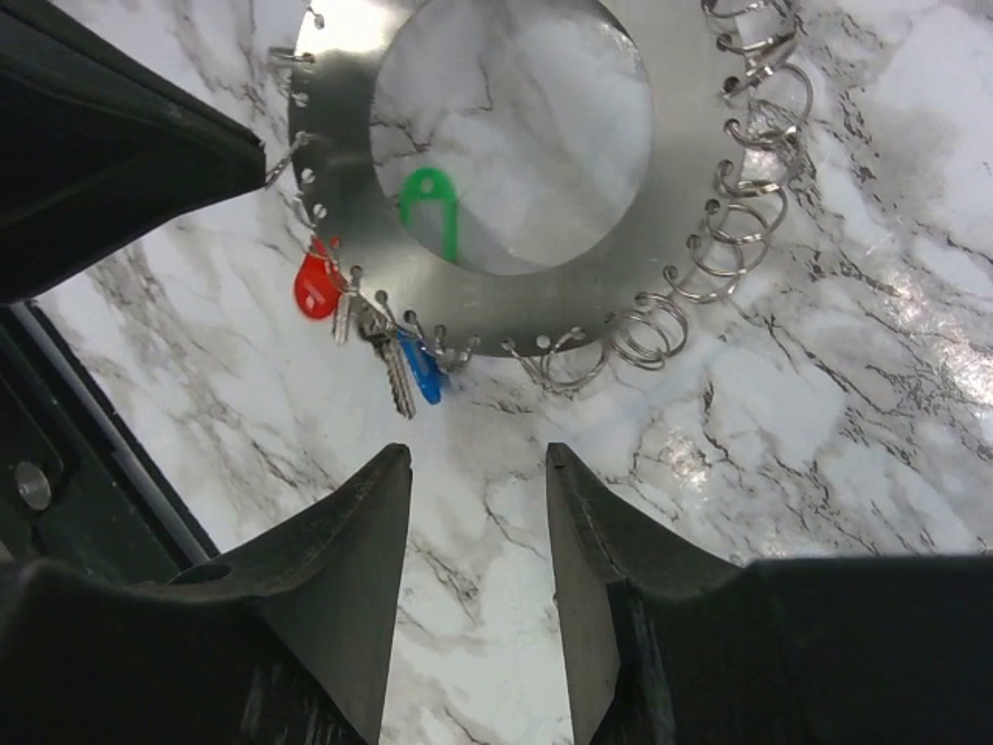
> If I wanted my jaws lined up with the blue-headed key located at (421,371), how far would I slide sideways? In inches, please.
left by 0.9
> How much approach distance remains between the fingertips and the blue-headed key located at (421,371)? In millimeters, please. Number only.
67
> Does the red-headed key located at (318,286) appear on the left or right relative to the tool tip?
left
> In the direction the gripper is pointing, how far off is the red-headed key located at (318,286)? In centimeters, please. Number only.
10.5
